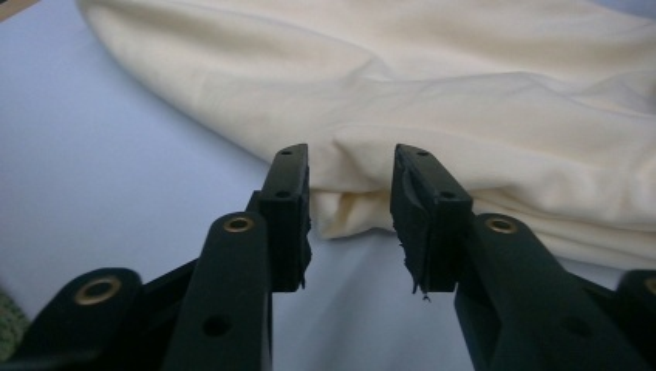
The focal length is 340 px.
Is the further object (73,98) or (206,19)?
(73,98)

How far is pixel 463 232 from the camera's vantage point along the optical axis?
76mm

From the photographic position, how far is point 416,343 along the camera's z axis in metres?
0.117

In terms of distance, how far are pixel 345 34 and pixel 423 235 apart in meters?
0.158

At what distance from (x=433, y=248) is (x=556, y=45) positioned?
0.171 m

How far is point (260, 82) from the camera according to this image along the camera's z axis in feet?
0.559

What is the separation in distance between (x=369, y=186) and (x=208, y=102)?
0.305 feet

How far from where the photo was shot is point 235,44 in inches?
7.08

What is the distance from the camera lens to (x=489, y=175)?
0.107 metres

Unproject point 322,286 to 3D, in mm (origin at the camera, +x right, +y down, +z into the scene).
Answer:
(-2, 40, 132)

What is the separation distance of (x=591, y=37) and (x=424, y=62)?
8.7cm

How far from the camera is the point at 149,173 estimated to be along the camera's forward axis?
17.2 cm

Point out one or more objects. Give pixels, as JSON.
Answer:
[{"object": "sweatshirt", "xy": [464, 99]}]

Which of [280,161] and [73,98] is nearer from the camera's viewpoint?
[280,161]

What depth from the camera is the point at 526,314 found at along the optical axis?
5.2 centimetres

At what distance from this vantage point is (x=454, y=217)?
75mm

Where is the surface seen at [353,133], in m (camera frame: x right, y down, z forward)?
(0.009, -0.019, 0.124)

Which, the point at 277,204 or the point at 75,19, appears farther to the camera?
the point at 75,19
